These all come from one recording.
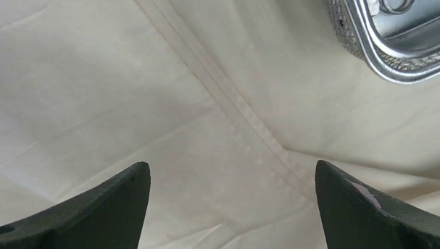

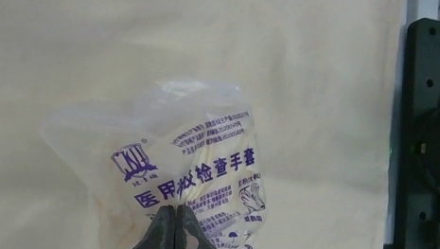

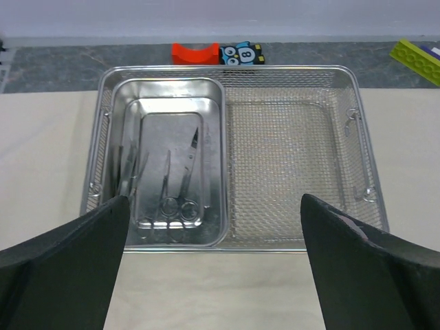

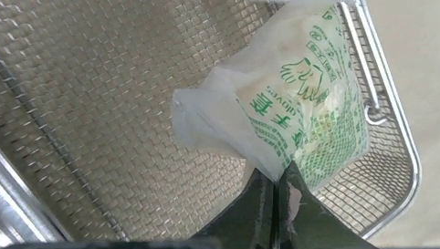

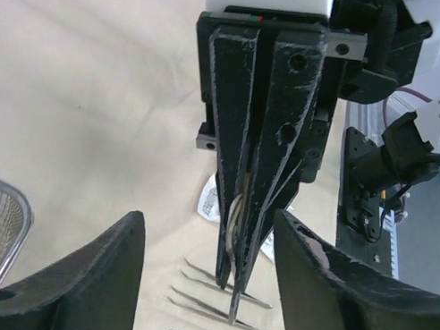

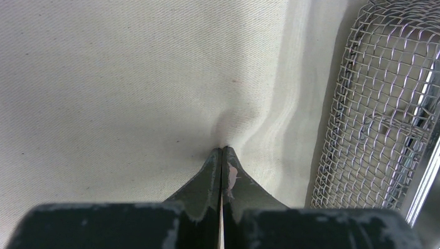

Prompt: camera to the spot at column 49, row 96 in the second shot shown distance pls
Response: The depth is 9.3 inches.

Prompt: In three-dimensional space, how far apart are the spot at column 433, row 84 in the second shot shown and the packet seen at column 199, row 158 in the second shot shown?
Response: That's roughly 9.6 inches.

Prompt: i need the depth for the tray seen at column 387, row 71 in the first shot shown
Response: It's roughly 6.2 inches from the lens.

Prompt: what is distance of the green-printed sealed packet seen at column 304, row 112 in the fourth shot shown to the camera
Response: About 5.4 inches.

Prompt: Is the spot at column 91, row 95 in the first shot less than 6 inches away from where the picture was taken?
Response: nope

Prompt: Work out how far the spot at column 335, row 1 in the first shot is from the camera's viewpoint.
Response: Somewhere near 6.8 inches.

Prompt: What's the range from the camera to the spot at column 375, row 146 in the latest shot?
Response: 5.7 inches or so.

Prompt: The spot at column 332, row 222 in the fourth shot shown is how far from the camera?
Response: Roughly 3.3 inches from the viewpoint.

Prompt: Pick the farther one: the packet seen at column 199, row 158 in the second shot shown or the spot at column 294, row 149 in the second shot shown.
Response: The spot at column 294, row 149 in the second shot shown is the farther one.

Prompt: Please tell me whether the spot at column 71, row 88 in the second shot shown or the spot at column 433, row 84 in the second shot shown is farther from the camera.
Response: I'd go with the spot at column 433, row 84 in the second shot shown.

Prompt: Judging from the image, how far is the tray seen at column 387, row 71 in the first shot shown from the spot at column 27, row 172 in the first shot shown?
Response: About 11.0 inches, straight-line.

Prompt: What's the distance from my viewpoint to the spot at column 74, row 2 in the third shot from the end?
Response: About 8.7 inches from the camera.

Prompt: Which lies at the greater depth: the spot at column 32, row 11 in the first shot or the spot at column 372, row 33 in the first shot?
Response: I think the spot at column 32, row 11 in the first shot.

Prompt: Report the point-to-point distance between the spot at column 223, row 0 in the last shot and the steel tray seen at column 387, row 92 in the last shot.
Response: ~3.6 inches

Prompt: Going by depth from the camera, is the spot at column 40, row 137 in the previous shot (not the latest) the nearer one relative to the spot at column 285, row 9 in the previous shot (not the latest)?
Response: nope

